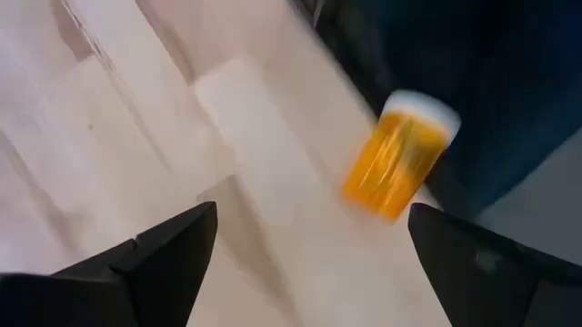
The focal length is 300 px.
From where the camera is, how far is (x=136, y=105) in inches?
8.20

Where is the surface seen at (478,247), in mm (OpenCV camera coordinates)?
(46, 20, 73)

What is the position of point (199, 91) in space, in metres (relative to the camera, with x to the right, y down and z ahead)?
(-0.067, -0.053, 0.211)

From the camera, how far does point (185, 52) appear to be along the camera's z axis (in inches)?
8.36

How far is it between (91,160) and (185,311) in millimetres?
171

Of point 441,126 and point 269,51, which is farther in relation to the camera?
point 269,51

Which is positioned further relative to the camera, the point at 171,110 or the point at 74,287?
the point at 171,110

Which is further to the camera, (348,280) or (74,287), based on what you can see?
(348,280)

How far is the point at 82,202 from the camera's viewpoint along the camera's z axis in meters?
0.202

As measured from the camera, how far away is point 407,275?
205 mm

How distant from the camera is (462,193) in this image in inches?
8.24

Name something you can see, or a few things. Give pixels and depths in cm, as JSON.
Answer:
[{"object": "bottle", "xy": [399, 156], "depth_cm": 18.2}]

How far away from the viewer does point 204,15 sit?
0.215 m

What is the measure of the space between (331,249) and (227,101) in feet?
0.420

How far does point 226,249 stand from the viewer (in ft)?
0.666

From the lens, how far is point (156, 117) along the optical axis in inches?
8.20

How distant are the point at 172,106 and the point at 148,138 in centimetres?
2.8

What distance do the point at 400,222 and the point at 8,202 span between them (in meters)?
0.272
